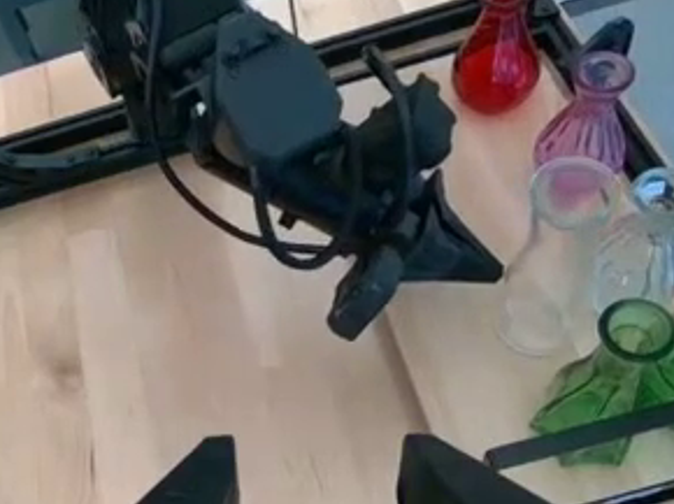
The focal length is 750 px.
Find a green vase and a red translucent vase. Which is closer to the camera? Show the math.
Green vase: at (598, 384), depth ~ 41.3 cm
Red translucent vase: at (496, 68), depth ~ 59.2 cm
Compare the depths: 41.3 < 59.2
Closer: green vase
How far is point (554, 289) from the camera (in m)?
0.520
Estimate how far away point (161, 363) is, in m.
0.614
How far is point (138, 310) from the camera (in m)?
0.644
